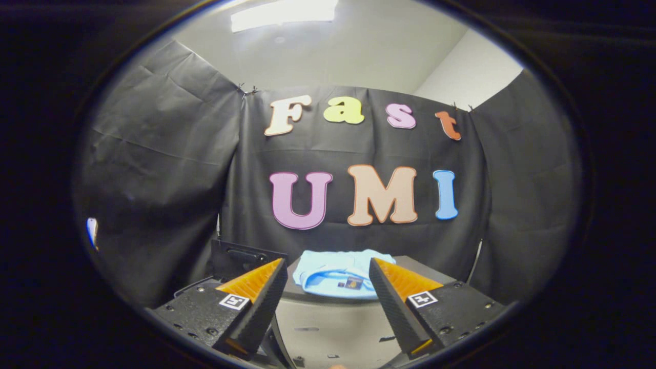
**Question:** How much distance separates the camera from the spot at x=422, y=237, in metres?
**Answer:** I'd estimate 0.665 metres.

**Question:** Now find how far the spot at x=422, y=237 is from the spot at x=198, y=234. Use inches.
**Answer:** It comes to 41.1 inches.

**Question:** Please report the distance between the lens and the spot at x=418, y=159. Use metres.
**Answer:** The camera is 0.745 metres from the spot at x=418, y=159.

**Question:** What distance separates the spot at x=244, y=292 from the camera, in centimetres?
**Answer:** 7.8 centimetres.

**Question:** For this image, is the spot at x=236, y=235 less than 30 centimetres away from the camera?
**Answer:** no

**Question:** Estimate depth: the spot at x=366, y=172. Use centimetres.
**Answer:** Estimated at 74.0 centimetres.

